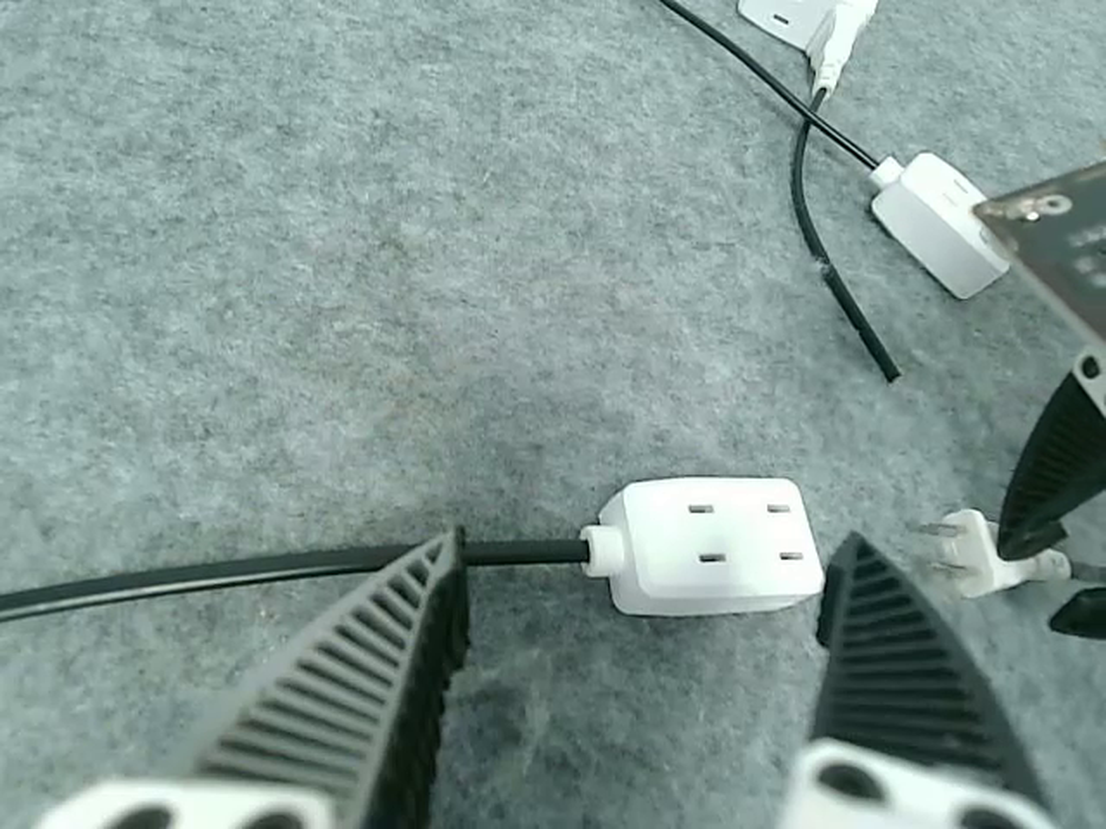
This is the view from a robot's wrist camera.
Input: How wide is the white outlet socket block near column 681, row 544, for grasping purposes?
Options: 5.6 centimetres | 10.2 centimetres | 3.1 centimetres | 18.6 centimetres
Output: 3.1 centimetres
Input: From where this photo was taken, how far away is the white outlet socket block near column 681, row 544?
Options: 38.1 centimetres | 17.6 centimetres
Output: 17.6 centimetres
